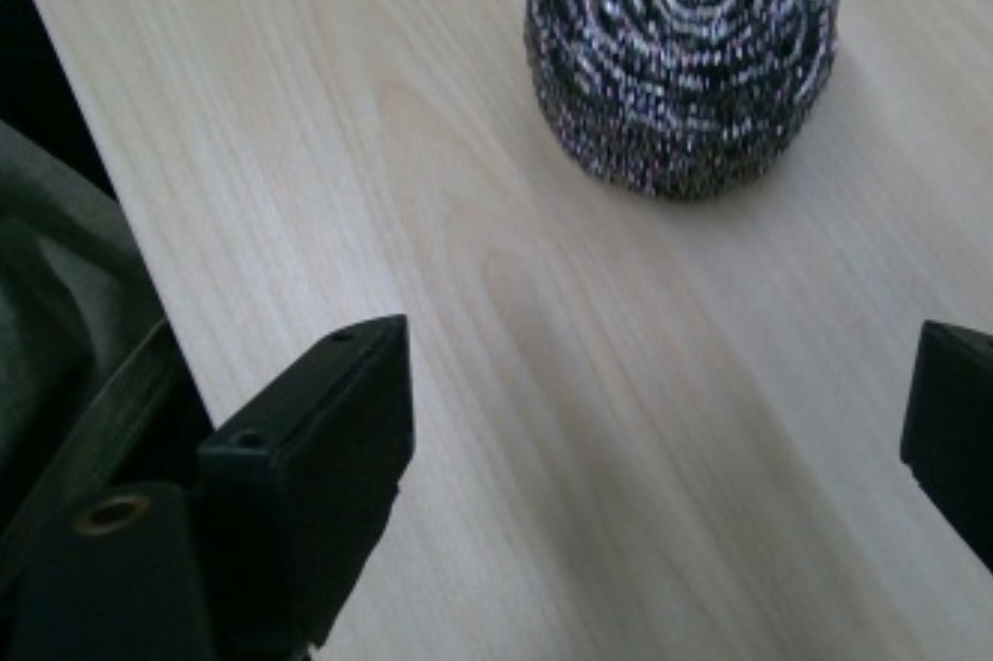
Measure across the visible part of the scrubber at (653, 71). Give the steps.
True size ≈ 5.6 cm
Opposite edges: (530, 71), (829, 71)
Apparent size = 829 - 530 = 299 px
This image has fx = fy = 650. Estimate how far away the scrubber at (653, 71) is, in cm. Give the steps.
Distance from the camera = focal length * true size / apparent size = 650 * 5.6 / 299 = 12.2 cm
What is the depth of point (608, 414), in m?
0.138
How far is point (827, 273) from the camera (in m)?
0.141
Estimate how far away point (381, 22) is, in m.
0.161
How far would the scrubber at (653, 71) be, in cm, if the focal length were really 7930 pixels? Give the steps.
Distance from the camera = focal length * true size / apparent size = 7930 * 5.6 / 299 = 148.5 cm
